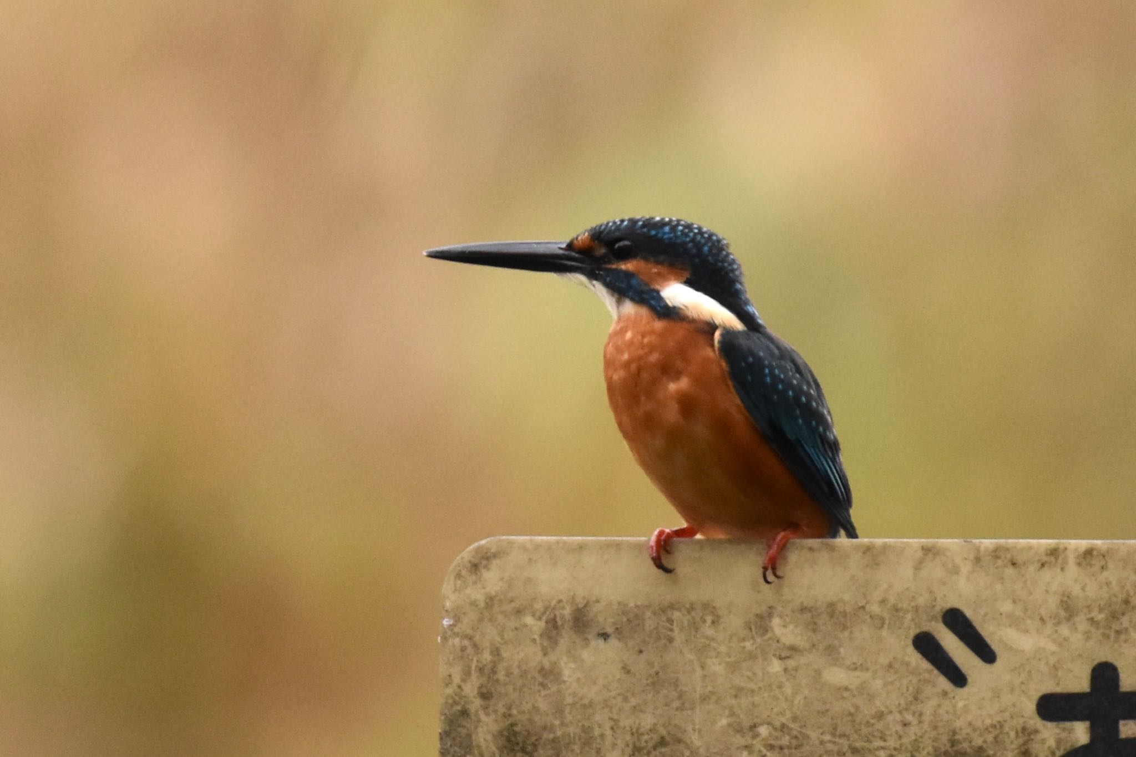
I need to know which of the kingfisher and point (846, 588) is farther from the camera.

The kingfisher

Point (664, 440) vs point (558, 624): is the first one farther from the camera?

Yes

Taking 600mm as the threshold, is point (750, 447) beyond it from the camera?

No

